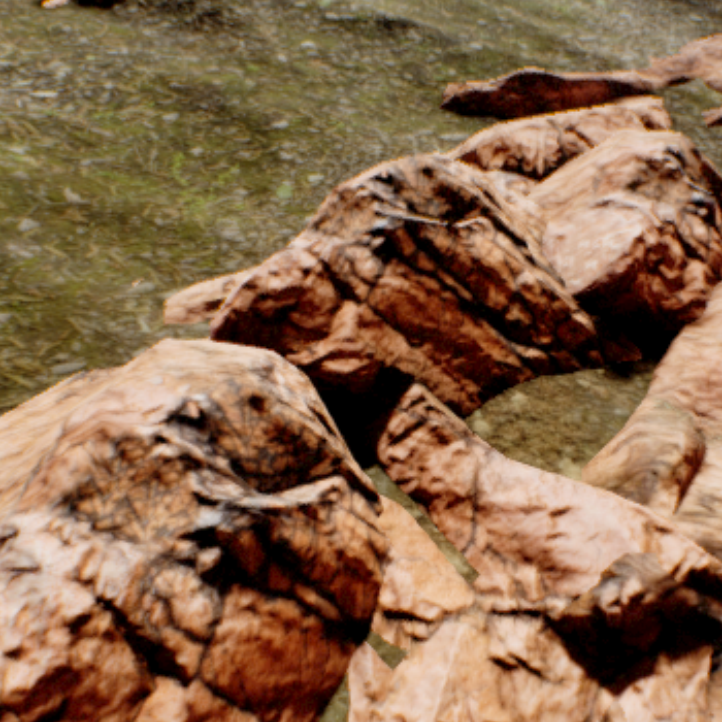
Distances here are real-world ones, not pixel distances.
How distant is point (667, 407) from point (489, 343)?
8227 millimetres

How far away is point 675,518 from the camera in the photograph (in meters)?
21.4

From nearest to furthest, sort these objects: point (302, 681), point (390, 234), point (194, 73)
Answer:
1. point (302, 681)
2. point (390, 234)
3. point (194, 73)

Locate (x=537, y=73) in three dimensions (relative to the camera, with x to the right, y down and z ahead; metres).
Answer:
(13.89, -21.99, 51.92)

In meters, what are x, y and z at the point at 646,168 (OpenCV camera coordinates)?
(15.71, -10.49, 35.37)

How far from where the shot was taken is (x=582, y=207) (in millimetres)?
36421

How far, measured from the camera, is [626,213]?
3296 cm

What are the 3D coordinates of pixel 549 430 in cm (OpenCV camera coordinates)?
(811, 296, 2715)

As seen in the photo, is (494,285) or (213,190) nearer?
(494,285)

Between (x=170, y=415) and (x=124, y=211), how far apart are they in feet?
71.6

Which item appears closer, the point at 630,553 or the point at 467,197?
the point at 630,553

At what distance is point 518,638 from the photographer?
770 inches

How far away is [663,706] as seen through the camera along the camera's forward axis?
17360 mm

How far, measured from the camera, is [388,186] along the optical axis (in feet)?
104

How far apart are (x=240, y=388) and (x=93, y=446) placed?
449cm

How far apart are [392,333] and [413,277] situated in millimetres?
2826

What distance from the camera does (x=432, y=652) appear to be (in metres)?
19.7

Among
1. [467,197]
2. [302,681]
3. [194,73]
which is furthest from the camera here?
[194,73]

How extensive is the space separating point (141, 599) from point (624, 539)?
48.0 feet

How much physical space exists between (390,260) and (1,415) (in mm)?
16434

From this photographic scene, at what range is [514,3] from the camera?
70.5 metres

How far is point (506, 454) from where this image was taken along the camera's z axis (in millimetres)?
26344

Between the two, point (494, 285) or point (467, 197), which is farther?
point (467, 197)
